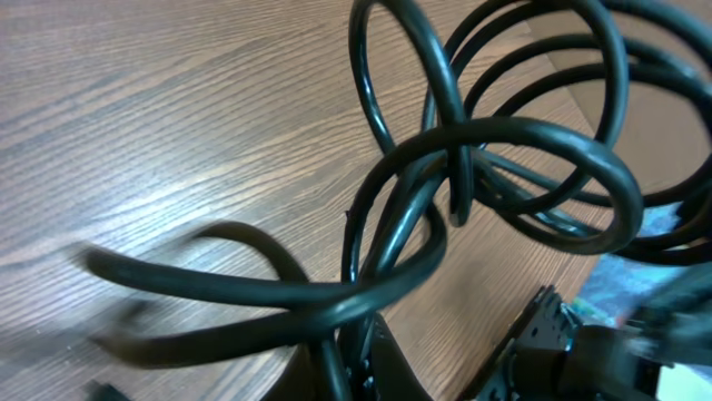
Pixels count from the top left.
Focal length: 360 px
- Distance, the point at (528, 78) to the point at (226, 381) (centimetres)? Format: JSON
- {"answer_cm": 70.2}
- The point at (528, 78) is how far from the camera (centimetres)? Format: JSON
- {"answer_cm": 69.0}
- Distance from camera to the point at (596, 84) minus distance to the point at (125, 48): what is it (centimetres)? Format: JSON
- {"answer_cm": 35.6}
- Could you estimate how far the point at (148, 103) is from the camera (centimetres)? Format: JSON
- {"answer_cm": 35.0}
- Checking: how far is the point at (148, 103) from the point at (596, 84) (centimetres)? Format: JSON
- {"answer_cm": 78.0}
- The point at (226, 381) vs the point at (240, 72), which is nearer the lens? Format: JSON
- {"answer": "point at (226, 381)"}
